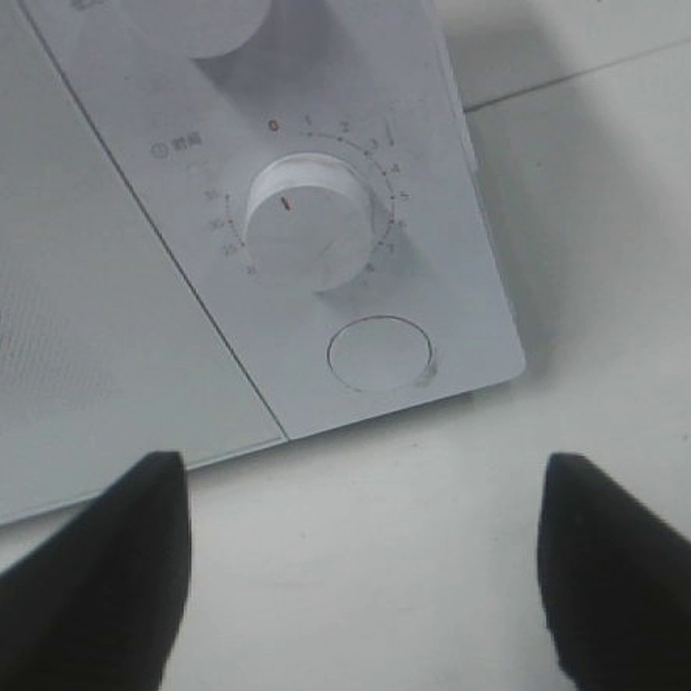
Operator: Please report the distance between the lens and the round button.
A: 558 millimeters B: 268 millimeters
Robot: B
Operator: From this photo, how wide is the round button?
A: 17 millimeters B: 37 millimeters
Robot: B
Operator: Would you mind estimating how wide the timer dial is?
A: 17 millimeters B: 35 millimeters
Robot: B
